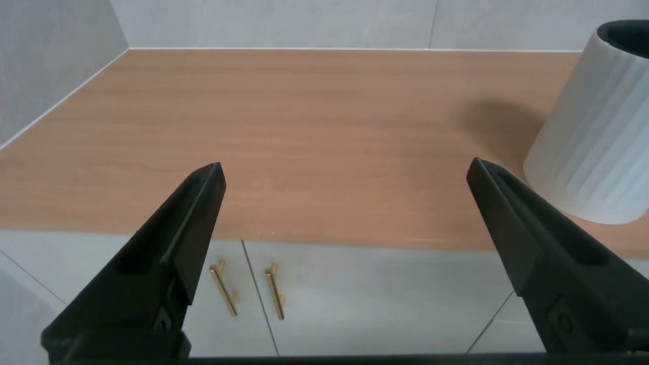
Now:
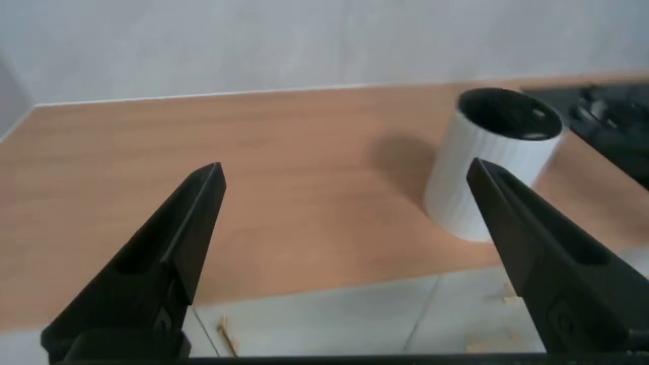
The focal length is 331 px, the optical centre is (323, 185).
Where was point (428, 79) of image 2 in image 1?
[535, 48]
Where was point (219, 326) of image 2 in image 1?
[268, 271]
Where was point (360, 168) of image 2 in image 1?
[445, 128]
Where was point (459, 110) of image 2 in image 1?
[602, 34]
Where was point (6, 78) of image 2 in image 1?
[109, 20]
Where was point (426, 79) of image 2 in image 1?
[533, 48]
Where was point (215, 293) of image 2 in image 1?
[268, 232]
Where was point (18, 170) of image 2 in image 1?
[106, 100]
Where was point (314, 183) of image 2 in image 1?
[390, 137]
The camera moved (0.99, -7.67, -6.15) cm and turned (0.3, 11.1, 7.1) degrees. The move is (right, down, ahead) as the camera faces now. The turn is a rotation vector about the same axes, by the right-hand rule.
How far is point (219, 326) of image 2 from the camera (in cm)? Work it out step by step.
Match in image 1: (268, 271)
Lens distortion: small
Without the rotation = (268, 271) rotated by (-0.3, -11.1, -7.1) degrees = (211, 288)
Disparity in y = 288 − 326 = -38 px
Pixels from centre = 288 − 185 = 103 px
Depth = (focal length × move down − pixels from centre × move ahead) ÷ disparity = (331 × (-7.67) − 103 × (-6.15)) ÷ (-38) = (-2538.77 − (-633.45)) ÷ (-38) = -1905.32 ÷ (-38) = 50.1 cm
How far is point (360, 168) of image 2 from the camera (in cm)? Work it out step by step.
Match in image 1: (445, 128)
Lens distortion: small
Without the rotation = (445, 128) rotated by (-0.3, -11.1, -7.1) degrees = (369, 122)
Disparity in y = 122 − 168 = -46 px
Pixels from centre = 122 − 185 = -63 px
Depth = (focal length × move down − pixels from centre × move ahead) ÷ disparity = (331 × (-7.67) − (-63) × (-6.15)) ÷ (-46) = (-2538.77 − 387.45) ÷ (-46) = -2926.22 ÷ (-46) = 63.6 cm
